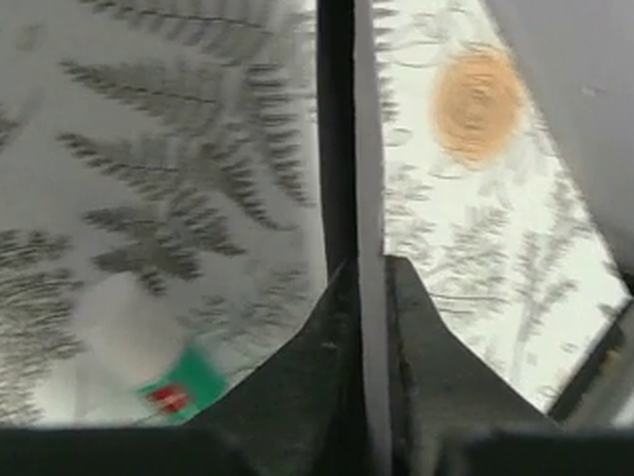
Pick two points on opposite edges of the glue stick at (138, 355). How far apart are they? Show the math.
Physical size ≈ 2.0 cm
Opposite edges: (115, 375), (175, 325)
Size in pixels = √((175 - 115)² + (375 - 325)²) = 78 px
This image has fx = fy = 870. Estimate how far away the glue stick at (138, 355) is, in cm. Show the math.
Distance from the camera = focal length × physical size / size in pixels = 870 × 2.0 / 78 = 22.3 cm
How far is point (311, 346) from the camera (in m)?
0.10
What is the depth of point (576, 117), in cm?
34.2
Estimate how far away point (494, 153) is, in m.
0.31
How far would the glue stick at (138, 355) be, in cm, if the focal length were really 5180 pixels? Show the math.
Distance from the camera = focal length × physical size / size in pixels = 5180 × 2.0 / 78 = 132.8 cm
